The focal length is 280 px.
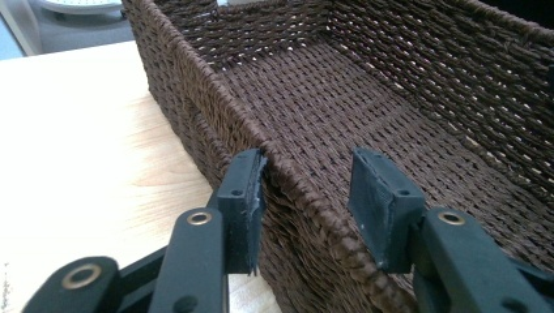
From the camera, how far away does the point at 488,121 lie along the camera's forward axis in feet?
0.87

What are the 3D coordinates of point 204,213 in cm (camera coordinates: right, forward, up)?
(-1.8, 7.0, -1.4)

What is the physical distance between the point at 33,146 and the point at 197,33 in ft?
0.60

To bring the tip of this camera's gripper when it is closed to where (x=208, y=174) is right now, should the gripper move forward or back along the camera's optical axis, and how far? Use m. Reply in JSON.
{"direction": "forward", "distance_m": 0.102}

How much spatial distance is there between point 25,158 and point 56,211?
0.07 m

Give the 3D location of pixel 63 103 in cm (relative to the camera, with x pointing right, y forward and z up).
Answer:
(-21.2, 27.9, 5.3)

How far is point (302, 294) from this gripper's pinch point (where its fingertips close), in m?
0.06

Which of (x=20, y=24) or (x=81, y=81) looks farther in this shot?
(x=20, y=24)

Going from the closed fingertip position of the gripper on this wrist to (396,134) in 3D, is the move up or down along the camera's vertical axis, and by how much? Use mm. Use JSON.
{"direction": "up", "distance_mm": 29}

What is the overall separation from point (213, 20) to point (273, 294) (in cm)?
26.6

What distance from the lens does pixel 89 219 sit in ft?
0.66

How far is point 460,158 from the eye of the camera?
0.887ft

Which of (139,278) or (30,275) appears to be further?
(30,275)

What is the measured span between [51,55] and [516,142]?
501mm

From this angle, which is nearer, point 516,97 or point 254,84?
point 516,97

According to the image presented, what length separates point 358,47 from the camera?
358 millimetres

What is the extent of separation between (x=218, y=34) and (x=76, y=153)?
182 mm

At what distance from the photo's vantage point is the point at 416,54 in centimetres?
30.2

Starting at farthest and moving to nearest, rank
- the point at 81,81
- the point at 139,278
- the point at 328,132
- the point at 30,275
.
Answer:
the point at 81,81
the point at 328,132
the point at 30,275
the point at 139,278

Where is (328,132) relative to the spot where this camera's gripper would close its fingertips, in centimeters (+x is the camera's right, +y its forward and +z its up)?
(4.0, 16.4, 3.1)

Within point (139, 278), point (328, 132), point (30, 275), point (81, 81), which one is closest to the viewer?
point (139, 278)

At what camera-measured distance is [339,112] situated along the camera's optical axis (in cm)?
29.8

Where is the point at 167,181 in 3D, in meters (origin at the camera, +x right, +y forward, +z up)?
(-0.089, 0.231, -0.021)

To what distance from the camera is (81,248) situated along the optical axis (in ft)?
0.61

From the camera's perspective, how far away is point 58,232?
0.19 metres

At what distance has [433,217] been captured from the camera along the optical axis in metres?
0.07

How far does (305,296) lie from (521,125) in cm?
25.0
